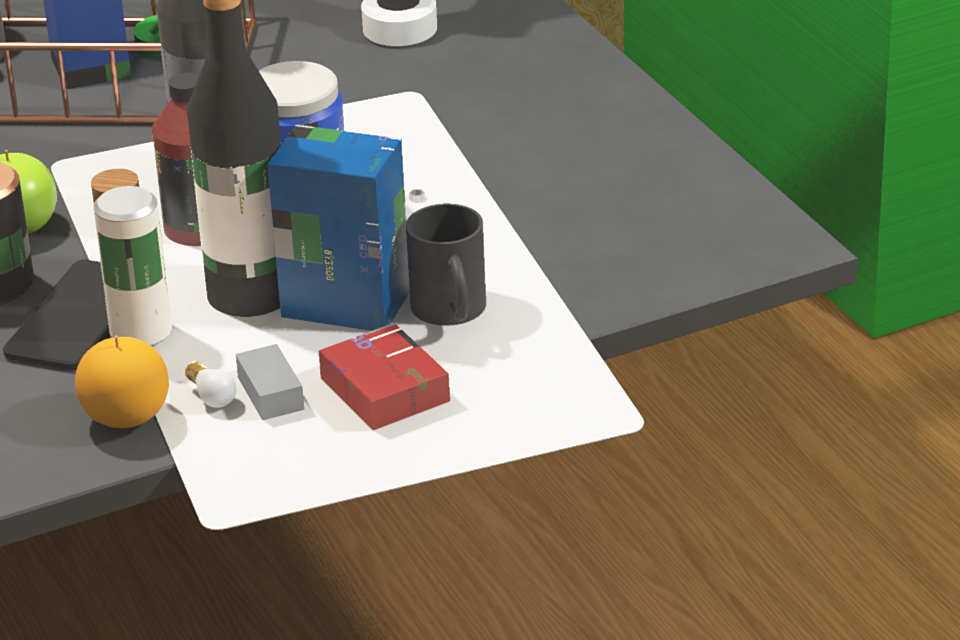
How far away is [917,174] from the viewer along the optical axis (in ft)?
10.669

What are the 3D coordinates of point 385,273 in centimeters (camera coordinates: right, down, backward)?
(-8.0, -3.9, -230.2)

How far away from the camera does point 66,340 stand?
2319 mm

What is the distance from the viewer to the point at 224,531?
121.63 inches

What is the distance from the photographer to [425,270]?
7.567ft

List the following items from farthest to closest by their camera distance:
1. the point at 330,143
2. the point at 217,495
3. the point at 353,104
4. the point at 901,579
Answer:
the point at 901,579
the point at 353,104
the point at 330,143
the point at 217,495

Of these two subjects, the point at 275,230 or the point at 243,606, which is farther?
the point at 243,606

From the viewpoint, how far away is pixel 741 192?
2.499 meters

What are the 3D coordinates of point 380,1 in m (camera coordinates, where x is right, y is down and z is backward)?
(-0.100, -0.321, -2.748)

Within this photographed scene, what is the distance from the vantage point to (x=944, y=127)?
323.3 cm

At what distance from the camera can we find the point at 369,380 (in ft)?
7.275

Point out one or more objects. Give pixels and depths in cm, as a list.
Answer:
- mug [446,264]: 229.7 cm
- bulb [212,384]: 222.4 cm

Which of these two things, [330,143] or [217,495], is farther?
[330,143]

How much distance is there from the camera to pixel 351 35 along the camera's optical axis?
2.779 m

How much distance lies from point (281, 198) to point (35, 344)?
247mm

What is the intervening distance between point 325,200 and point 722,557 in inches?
36.41

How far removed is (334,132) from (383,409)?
255 millimetres

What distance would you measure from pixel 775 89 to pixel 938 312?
0.344 meters
